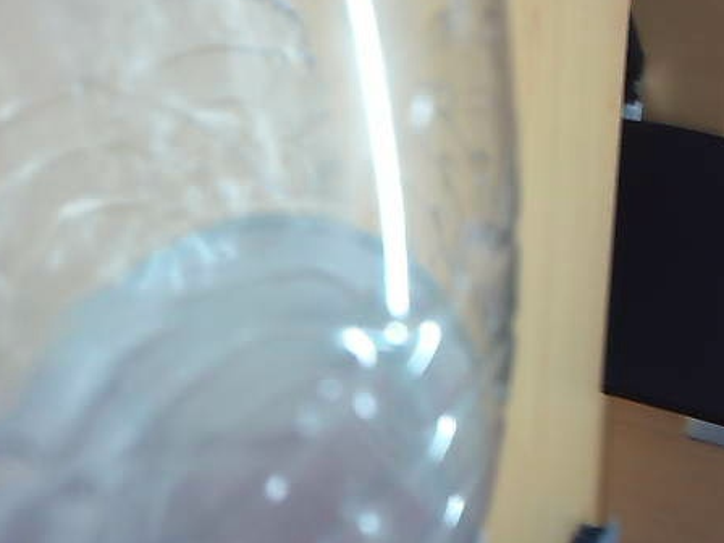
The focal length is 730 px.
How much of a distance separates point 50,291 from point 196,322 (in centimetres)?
5.2

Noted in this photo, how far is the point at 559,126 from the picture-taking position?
1.738ft

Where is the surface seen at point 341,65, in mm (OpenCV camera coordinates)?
(-8, -83, 294)

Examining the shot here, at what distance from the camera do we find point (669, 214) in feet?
3.668

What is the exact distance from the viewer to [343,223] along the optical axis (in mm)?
308

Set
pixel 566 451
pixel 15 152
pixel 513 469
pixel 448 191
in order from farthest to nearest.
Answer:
pixel 566 451 > pixel 513 469 > pixel 448 191 > pixel 15 152

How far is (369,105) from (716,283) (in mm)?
928

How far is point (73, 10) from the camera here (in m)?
0.199

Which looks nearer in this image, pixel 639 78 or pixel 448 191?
pixel 448 191

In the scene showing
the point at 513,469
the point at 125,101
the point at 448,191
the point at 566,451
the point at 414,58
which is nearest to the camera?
the point at 125,101

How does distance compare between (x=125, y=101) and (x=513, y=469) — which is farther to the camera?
(x=513, y=469)

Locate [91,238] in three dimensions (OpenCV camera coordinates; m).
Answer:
(-0.078, -0.010, 0.212)

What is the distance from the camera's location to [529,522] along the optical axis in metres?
0.657

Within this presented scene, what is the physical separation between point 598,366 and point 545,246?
27.4 cm

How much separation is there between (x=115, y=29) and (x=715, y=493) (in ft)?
5.466

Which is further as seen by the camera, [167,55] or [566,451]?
[566,451]

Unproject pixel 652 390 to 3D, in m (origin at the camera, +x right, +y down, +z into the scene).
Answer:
(0.426, 0.174, 1.092)

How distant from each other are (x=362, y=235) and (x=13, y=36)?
167 millimetres

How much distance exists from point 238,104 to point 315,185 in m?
0.050

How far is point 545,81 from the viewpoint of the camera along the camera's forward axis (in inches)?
19.27

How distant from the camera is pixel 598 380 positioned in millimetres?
789

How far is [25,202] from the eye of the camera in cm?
19.5

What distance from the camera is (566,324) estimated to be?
0.644 m
